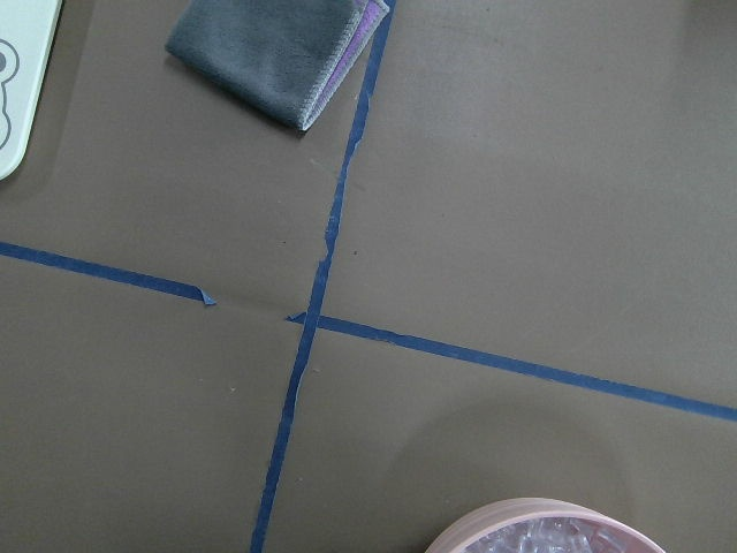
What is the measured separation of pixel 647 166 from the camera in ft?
1.393

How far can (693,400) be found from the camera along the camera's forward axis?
1.395ft

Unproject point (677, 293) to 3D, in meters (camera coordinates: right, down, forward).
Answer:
(0.246, 0.015, 0.425)

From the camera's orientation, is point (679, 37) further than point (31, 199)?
Yes

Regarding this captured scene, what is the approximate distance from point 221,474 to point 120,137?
0.266 meters

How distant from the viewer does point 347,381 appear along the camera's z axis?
0.410m

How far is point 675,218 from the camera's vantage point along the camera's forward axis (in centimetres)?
42.5

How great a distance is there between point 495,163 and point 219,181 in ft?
0.704

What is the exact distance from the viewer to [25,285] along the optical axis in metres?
0.398

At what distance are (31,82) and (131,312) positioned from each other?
18.8cm

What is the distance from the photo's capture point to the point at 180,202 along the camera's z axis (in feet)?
1.327

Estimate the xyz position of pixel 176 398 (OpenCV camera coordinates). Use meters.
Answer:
(-0.146, 0.093, 0.403)

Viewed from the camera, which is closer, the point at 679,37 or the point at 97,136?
the point at 97,136

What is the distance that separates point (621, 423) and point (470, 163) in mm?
238

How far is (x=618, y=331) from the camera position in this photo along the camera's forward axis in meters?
0.422

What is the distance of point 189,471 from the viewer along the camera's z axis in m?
0.403

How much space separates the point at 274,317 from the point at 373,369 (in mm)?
86

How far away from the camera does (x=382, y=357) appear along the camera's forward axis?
1.351ft

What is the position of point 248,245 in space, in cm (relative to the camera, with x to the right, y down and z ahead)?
(-9.3, -2.2, 40.7)

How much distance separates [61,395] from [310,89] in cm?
29.6
